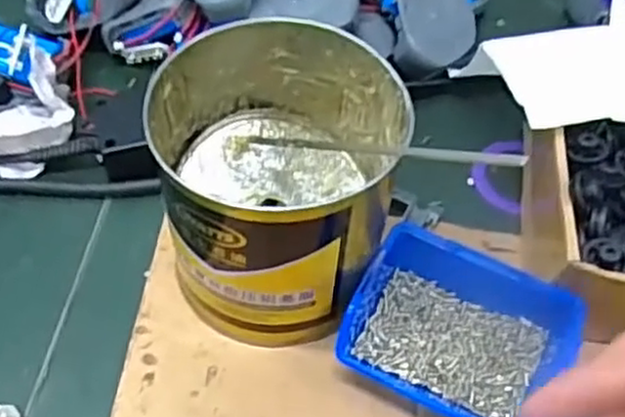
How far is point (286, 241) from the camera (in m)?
0.33
